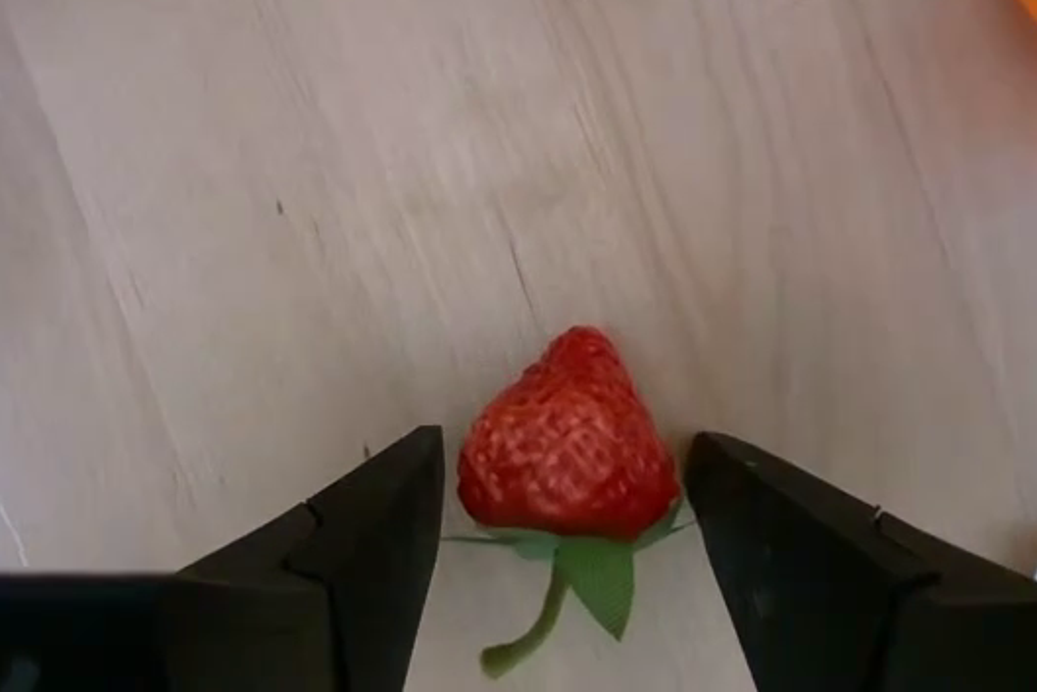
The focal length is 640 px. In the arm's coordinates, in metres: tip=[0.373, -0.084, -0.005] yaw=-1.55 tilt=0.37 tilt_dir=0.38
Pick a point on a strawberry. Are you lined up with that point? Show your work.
Strawberry: at (567, 459)
Where the gripper would land: (576, 456)
Error right in the image ≈ 0.000 m
Error up in the image ≈ 0.004 m
Image right, in the arm's axes = (cos(yaw), sin(yaw)) = (cos(-1.55), sin(-1.55)) = (0.021, -1.000)
Image up, in the arm's axes = (-sin(yaw), cos(yaw)) = (1.000, 0.021)
Move = error right * image right + error up * image up = 0.000 * (0.021, -1.000) + 0.004 * (1.000, 0.021) = (0.004, 0.000) m
Goal = tip + move = (0.373, -0.084) + (0.004, 0.000) = (0.377, -0.084) m
Length of the move = sqrt(0.004^2 + 0.000^2) = 0.004 m
Lined up (within 0.02 m)? 0.004 < 0.02, so yes
